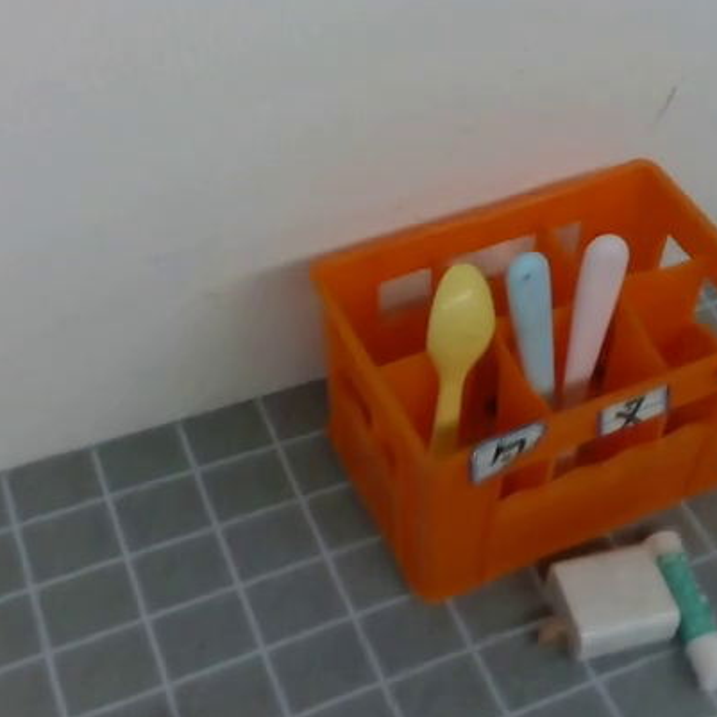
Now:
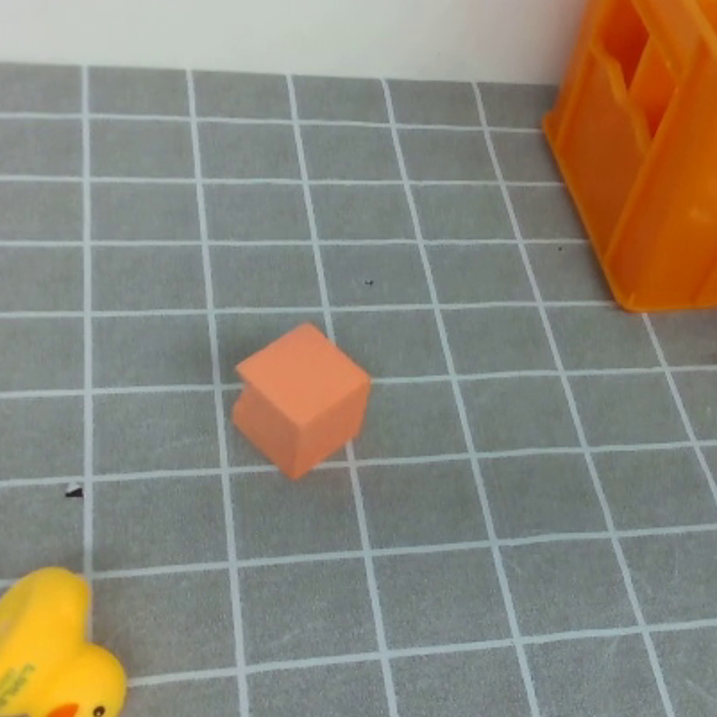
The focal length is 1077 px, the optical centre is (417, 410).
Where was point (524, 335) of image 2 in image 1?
[344, 654]
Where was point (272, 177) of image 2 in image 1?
[96, 562]
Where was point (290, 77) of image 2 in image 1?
[94, 449]
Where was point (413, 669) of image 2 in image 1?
out of view
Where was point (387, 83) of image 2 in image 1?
[182, 425]
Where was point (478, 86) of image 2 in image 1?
[262, 401]
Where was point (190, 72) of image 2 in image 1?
[3, 475]
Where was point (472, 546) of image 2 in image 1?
out of view
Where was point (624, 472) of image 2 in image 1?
out of view
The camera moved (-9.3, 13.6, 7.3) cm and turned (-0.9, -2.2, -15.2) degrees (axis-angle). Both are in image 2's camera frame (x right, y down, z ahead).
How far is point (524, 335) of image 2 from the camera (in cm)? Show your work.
In image 1: (344, 654)
Lens distortion: small
Without the rotation = (344, 654) rotated by (0.9, 2.2, 15.2) degrees = (326, 614)
Disparity in y = 614 − 335 = 279 px
Pixels from centre = 614 − 410 = 204 px
Depth = (focal length × move down − pixels from centre × move ahead) / disparity = (1077 × 13.6 − 204 × 7.3) / 279 = (14647.2 − 1489.2) / 279 = 13158 / 279 = 47.2 cm
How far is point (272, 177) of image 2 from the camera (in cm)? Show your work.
In image 1: (96, 562)
Lens distortion: small
Without the rotation = (96, 562) rotated by (0.9, 2.2, 15.2) degrees = (115, 461)
Disparity in y = 461 − 177 = 284 px
Pixels from centre = 461 − 410 = 51 px
Depth = (focal length × move down − pixels from centre × move ahead) / disparity = (1077 × 13.6 − 51 × 7.3) / 284 = (14647.2 − 372.3) / 284 = 14274.9 / 284 = 50.3 cm
